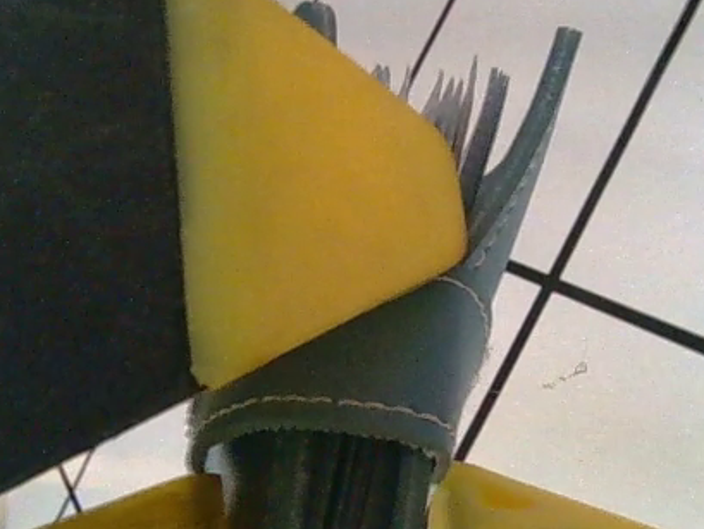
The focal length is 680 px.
* **estimated depth of pixel 279,221:** 6 centimeters
* **pixel 546,338 depth from viewpoint:** 19 centimeters
* **pixel 438,324 camera distance:** 8 centimeters
* **nearer the camera, pixel 601,35 or pixel 594,317:** pixel 594,317
* **depth reading for pixel 575,164:** 21 centimeters
* **depth of pixel 86,93:** 5 centimeters
